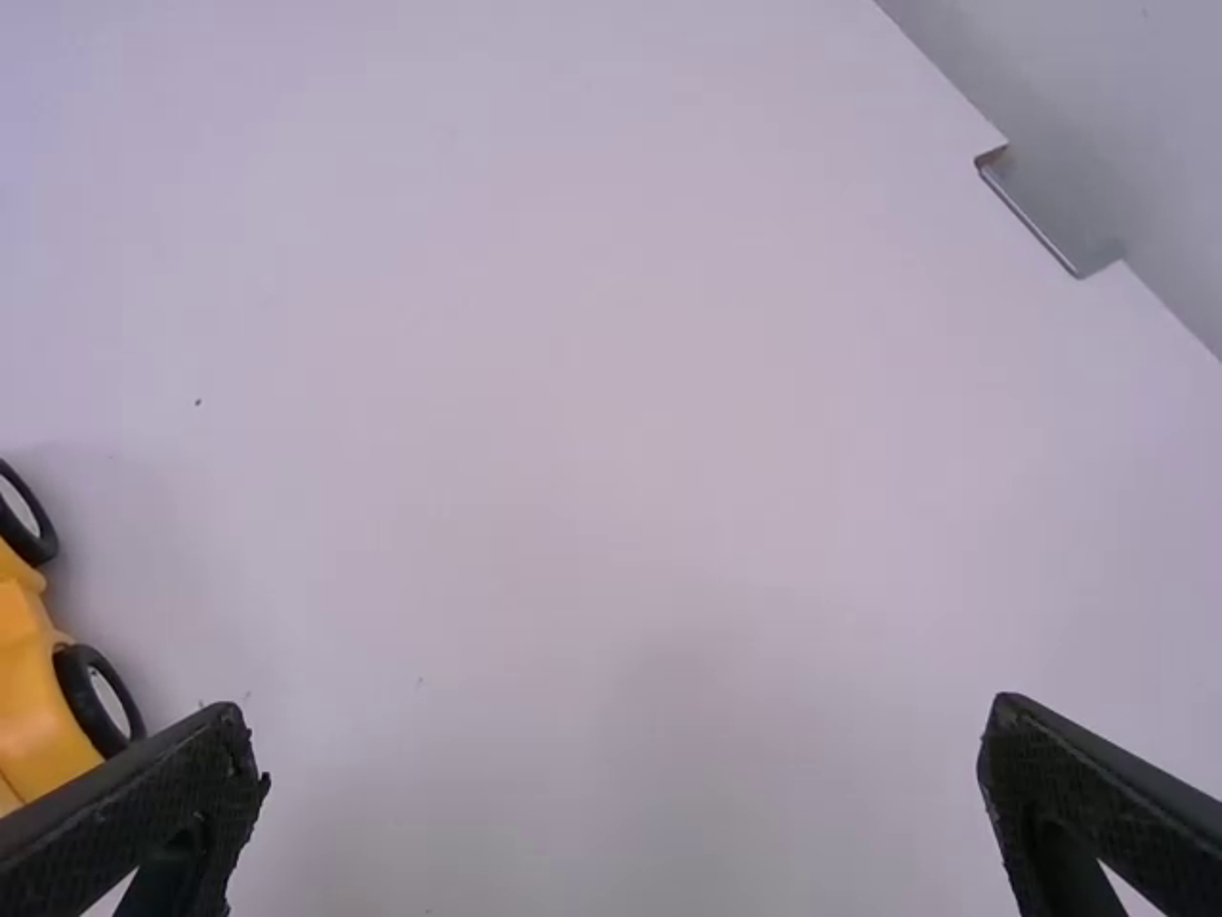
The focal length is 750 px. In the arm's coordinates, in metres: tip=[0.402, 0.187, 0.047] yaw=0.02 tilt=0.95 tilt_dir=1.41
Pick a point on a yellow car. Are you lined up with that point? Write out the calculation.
Yellow car: pixel (69, 715)
Going straight down, the gripper lands at: (534, 790)
Offset right in the picture ≈ -0.085 m
Offset up in the picture ≈ 0.009 m
Picture right, in the arm's axes = (cos(yaw), sin(yaw)) = (cos(0.02), sin(0.02)) = (1.000, 0.020)
Picture up, in the arm's axes = (-sin(yaw), cos(yaw)) = (-0.020, 1.000)
Move = offset right · picture right + offset up · picture up = -0.085 · (1.000, 0.020) + 0.009 · (-0.020, 1.000) = (-0.085, 0.007) m
New position = tip + move = (0.402, 0.187) + (-0.085, 0.007) = (0.317, 0.194) m
Length of the move = √((-0.085)² + 0.007²) = 0.085 m
Lined up (within 0.02 m)? 0.085 ≥ 0.02, so no
